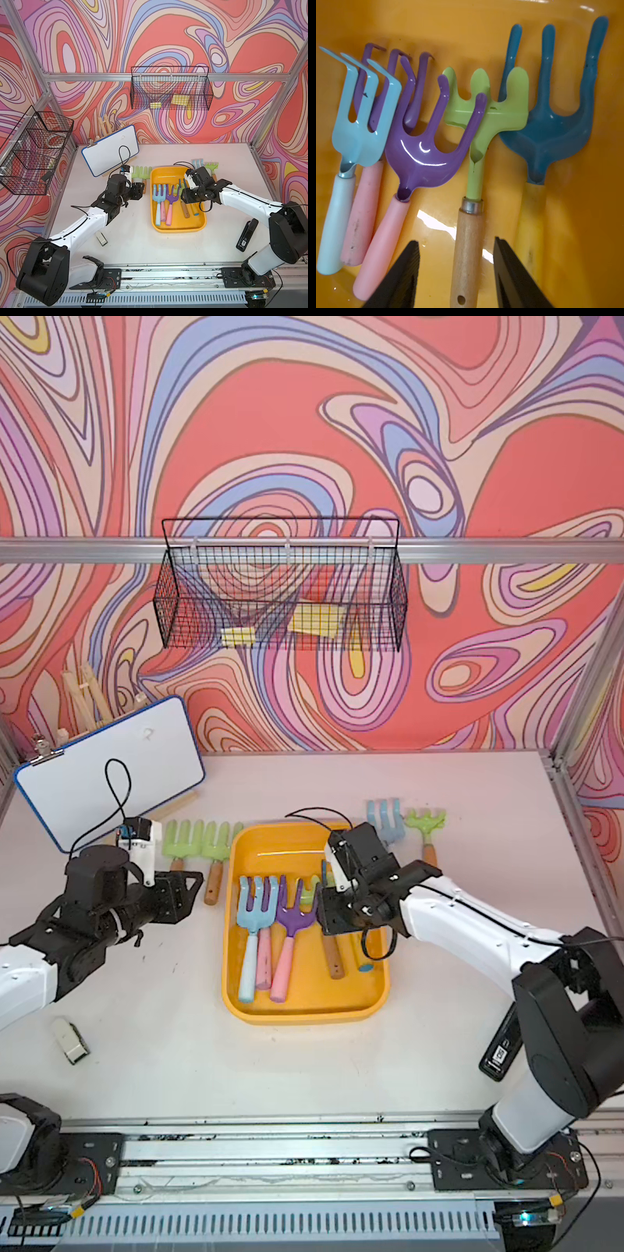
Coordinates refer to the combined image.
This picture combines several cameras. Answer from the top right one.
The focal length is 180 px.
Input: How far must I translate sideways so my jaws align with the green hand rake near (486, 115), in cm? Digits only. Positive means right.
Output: +2.0
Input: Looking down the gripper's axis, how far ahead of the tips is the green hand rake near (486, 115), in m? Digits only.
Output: 0.083
